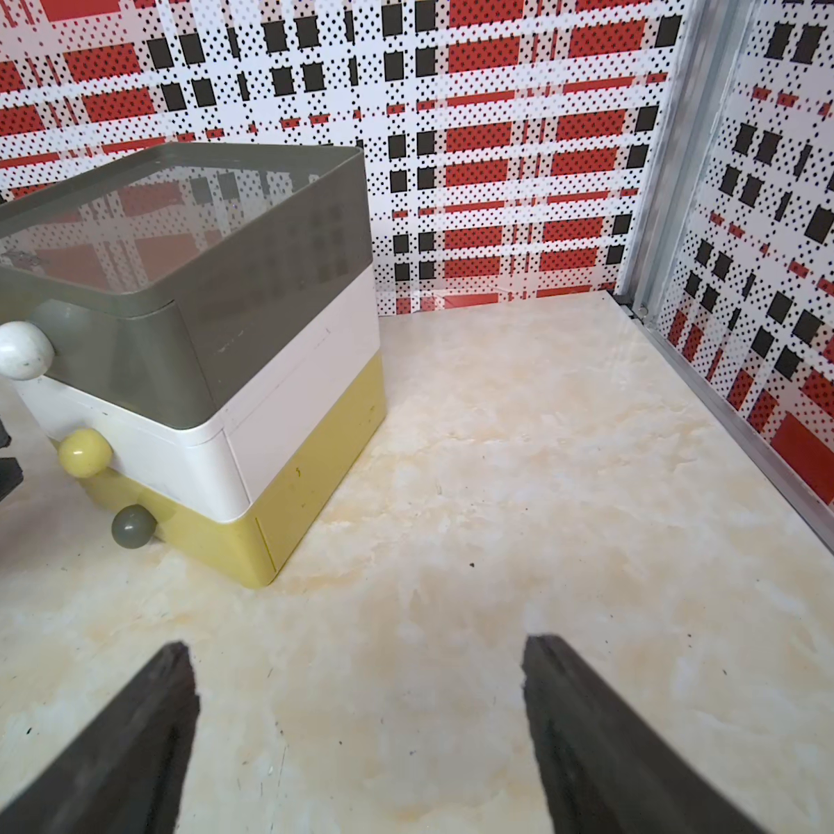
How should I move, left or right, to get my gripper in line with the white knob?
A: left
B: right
A: left
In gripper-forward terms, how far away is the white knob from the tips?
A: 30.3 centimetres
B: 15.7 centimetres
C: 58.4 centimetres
B: 15.7 centimetres
